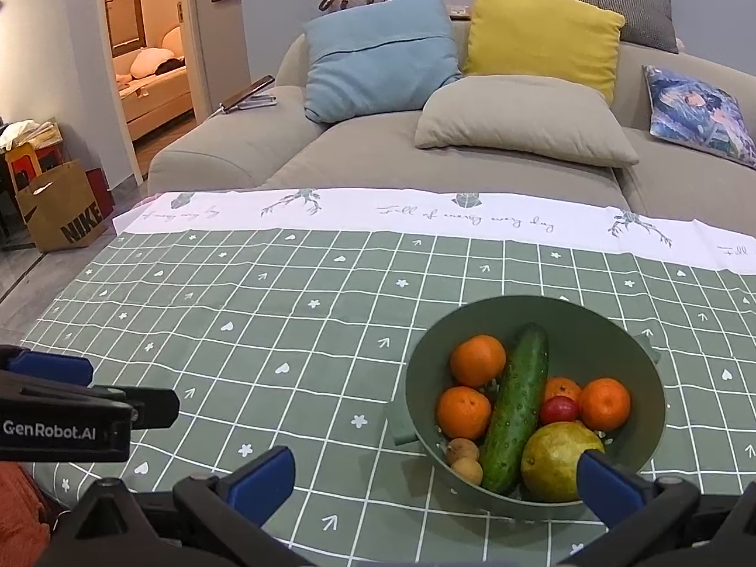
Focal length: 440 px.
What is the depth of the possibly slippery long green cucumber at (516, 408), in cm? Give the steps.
Physical span ≈ 3.6 cm
Edges: (495, 402), (539, 415)
Span in the image = √((539 - 495)² + (415 - 402)²) = 46 px
Depth = focal length × physical span / span in the image = 440 × 3.6 / 46 = 34.4 cm
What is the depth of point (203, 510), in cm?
7.2
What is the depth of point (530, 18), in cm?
94.0
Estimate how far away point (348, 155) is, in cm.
83.6
